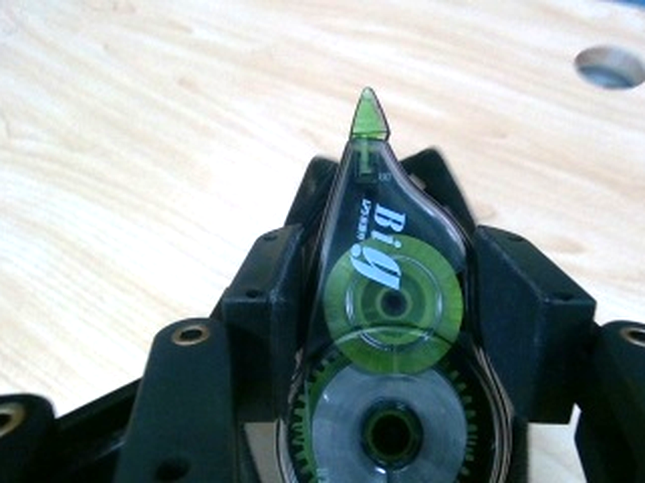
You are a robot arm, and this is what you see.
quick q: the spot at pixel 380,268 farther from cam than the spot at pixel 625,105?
No
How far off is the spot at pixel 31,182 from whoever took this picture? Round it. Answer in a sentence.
Seen from the camera, the spot at pixel 31,182 lies at a depth of 0.30 metres.
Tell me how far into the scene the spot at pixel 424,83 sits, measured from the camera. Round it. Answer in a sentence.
By my estimate, the spot at pixel 424,83 is 0.32 metres from the camera.
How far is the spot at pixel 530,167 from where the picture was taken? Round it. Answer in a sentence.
In this image, the depth of the spot at pixel 530,167 is roughly 0.27 metres.
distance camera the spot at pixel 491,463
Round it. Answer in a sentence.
By my estimate, the spot at pixel 491,463 is 0.08 metres from the camera.
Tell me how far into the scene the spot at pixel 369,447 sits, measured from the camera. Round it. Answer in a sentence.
From where the picture was taken, the spot at pixel 369,447 is about 0.08 metres away.
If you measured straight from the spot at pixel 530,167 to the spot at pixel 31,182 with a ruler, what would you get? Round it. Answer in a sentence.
Between the spot at pixel 530,167 and the spot at pixel 31,182, the distance is 0.33 metres.
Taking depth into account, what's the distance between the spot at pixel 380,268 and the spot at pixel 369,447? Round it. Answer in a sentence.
The spot at pixel 380,268 and the spot at pixel 369,447 are 0.03 metres apart.
